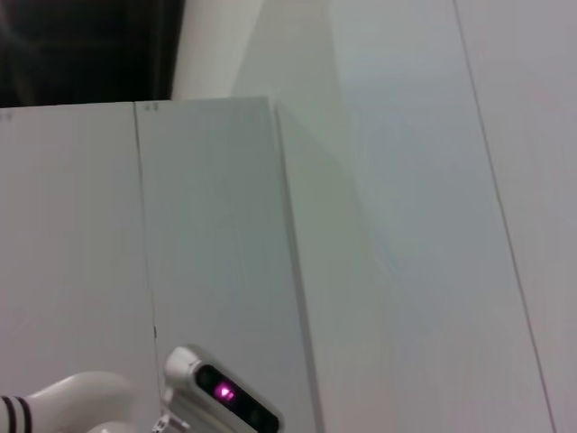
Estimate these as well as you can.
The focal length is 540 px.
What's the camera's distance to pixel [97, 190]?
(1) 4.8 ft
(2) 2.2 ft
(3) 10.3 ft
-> (1) 4.8 ft
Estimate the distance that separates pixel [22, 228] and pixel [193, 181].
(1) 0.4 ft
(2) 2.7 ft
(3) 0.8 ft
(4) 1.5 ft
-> (4) 1.5 ft
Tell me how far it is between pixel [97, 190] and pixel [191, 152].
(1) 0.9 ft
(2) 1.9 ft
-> (1) 0.9 ft
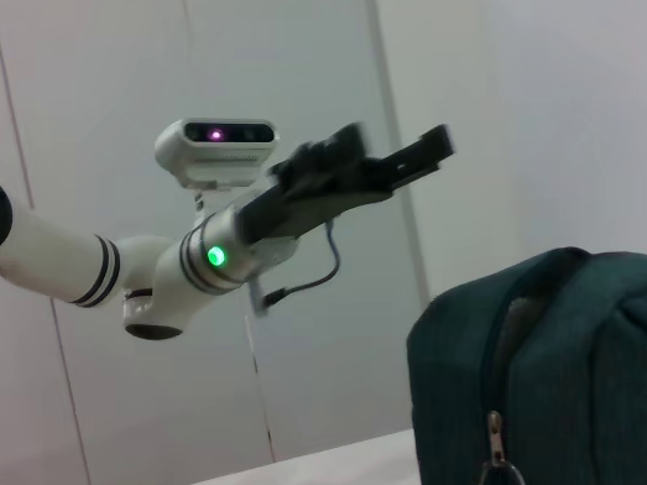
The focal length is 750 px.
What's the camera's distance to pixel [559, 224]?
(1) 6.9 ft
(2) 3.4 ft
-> (2) 3.4 ft
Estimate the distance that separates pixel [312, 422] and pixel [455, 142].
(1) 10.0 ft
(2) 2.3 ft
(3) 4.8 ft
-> (2) 2.3 ft
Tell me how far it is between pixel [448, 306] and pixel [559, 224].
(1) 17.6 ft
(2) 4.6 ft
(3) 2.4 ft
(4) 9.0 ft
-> (3) 2.4 ft
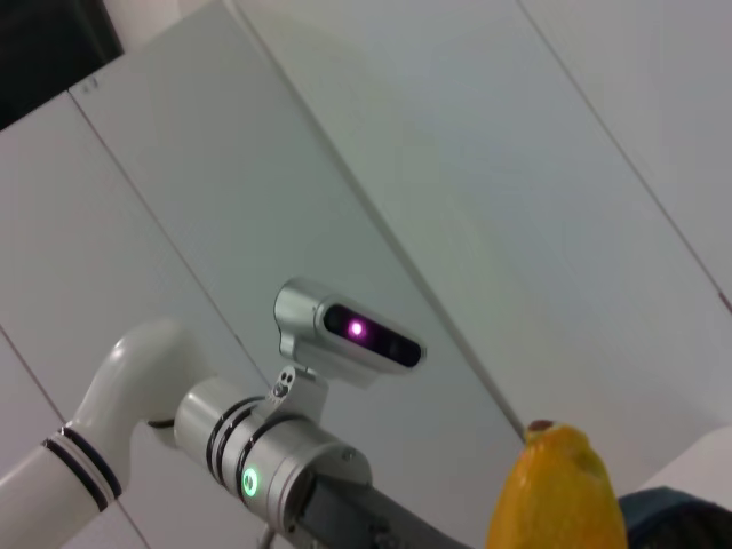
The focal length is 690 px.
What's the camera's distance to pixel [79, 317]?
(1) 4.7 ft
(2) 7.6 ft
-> (1) 4.7 ft
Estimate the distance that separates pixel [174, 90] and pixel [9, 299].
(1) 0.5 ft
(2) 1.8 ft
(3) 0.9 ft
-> (2) 1.8 ft
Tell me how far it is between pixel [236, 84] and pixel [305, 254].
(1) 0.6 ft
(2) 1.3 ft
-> (2) 1.3 ft
